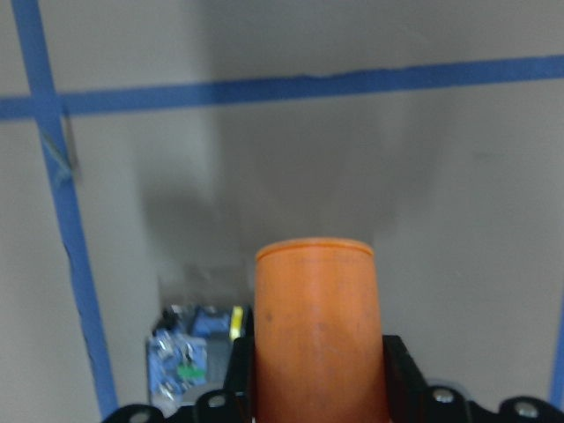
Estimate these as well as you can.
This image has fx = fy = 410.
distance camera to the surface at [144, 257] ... 188 millimetres
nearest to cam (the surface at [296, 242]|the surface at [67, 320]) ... the surface at [296, 242]
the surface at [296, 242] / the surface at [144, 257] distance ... 83 millimetres
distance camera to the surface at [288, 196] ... 186 millimetres
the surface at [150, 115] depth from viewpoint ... 172 millimetres
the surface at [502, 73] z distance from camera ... 178 millimetres
